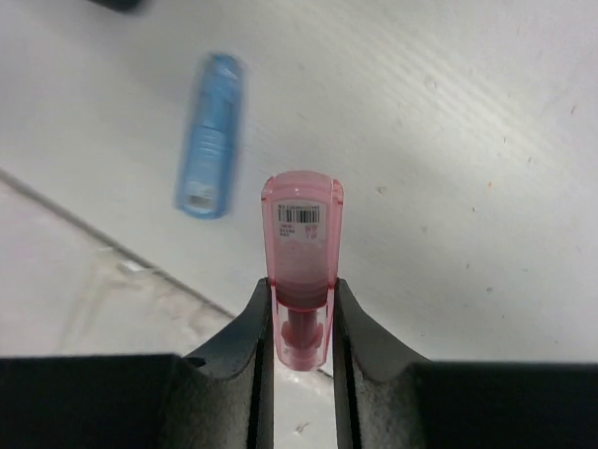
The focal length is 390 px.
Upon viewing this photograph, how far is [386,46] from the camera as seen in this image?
0.194 meters

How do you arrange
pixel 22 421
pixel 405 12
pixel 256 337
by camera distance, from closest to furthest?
pixel 22 421 → pixel 256 337 → pixel 405 12

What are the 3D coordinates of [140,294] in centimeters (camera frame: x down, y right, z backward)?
(4.3, -9.7, -24.1)

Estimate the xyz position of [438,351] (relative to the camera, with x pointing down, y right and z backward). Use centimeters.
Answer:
(7.7, 8.4, -22.9)

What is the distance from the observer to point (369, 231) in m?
0.217

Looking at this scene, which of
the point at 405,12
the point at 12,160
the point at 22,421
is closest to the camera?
the point at 22,421

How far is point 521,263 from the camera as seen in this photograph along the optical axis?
0.210 m

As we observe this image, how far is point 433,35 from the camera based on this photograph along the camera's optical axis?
19.0 centimetres

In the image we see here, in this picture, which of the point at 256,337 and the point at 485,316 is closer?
the point at 256,337

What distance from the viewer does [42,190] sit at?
238mm

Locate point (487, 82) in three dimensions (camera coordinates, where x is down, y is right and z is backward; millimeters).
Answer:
(-71, 94, -191)

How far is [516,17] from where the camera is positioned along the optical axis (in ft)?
0.600

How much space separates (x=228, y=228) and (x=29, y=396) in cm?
19.7

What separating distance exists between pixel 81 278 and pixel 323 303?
0.191 metres

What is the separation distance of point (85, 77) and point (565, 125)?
255 millimetres

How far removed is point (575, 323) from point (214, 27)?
0.257 m

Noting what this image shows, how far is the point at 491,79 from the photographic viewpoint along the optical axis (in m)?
0.191

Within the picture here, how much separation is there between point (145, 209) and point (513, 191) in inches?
8.12

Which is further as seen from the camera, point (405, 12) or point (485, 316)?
point (485, 316)

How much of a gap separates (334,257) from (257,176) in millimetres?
104

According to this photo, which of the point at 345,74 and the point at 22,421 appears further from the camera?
the point at 345,74

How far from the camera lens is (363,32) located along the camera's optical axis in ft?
0.636

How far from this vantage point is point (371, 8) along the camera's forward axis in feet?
0.626
